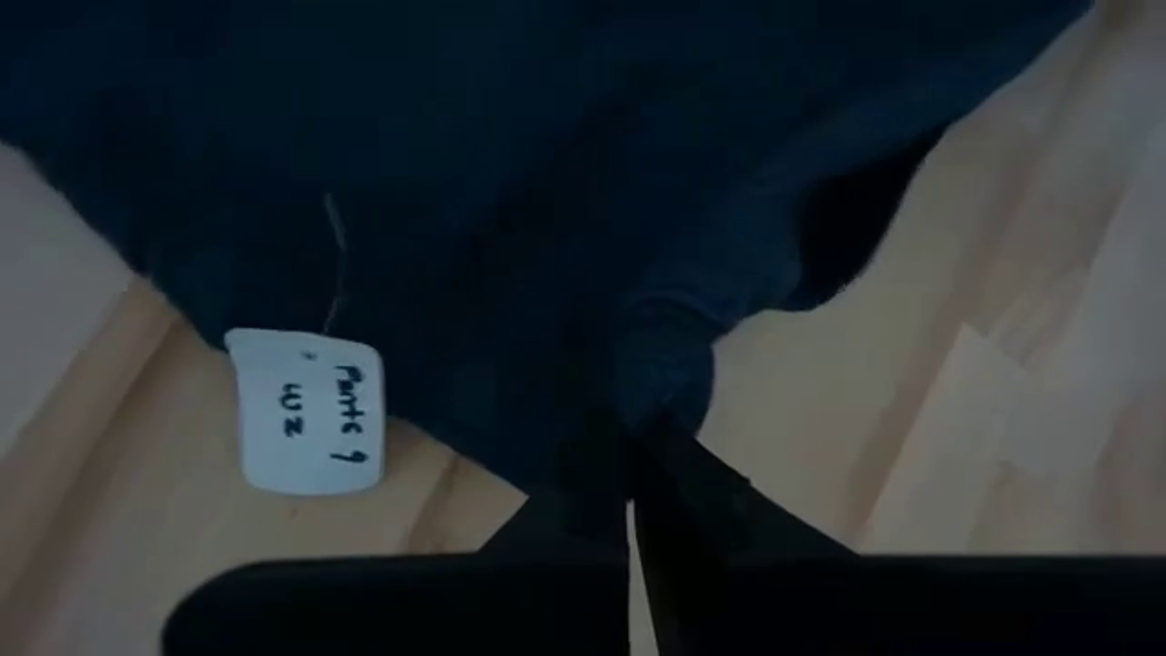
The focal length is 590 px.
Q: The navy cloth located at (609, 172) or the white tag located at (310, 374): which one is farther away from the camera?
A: The navy cloth
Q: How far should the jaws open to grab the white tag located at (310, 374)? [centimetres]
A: Approx. 3.4 centimetres
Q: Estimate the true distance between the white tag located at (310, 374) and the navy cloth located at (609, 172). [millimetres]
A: Approx. 98 millimetres
